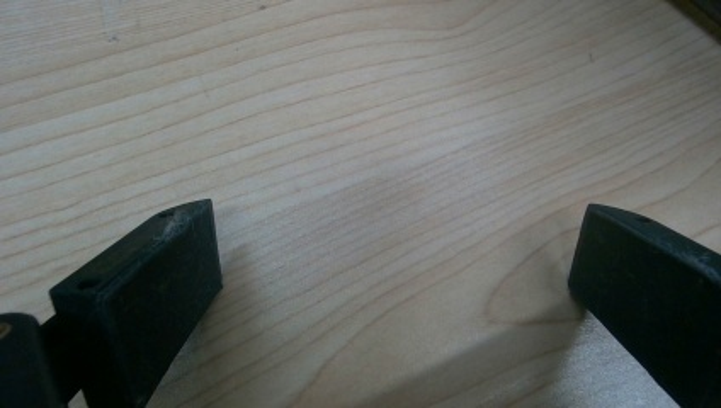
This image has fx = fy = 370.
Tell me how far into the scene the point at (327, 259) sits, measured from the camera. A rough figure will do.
10 centimetres

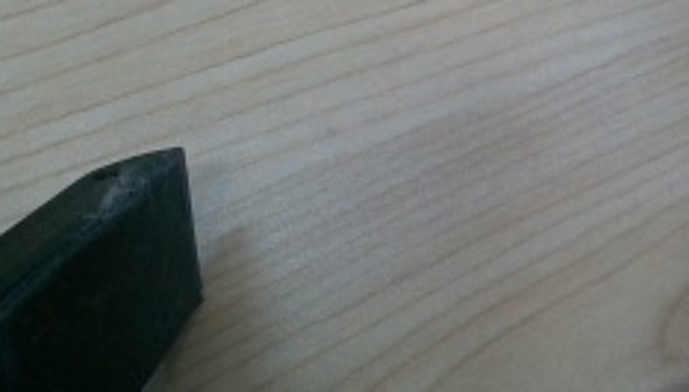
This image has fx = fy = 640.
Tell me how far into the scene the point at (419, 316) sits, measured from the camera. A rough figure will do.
9 centimetres

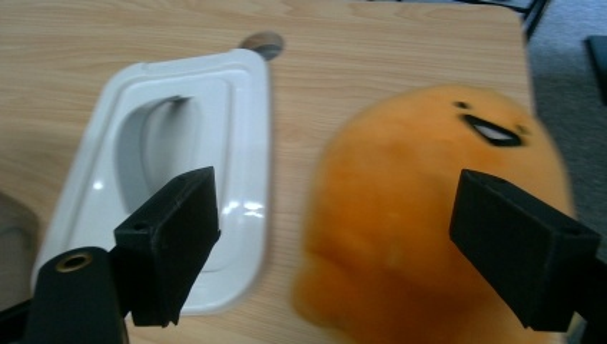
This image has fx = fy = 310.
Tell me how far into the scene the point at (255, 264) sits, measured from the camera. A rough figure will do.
21 centimetres

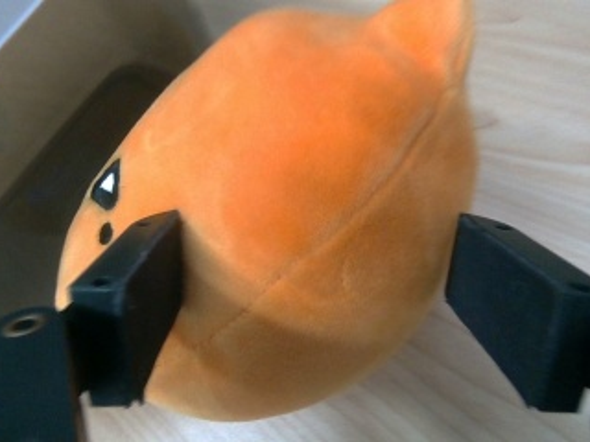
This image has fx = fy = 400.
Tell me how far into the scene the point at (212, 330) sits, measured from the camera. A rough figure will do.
9 centimetres

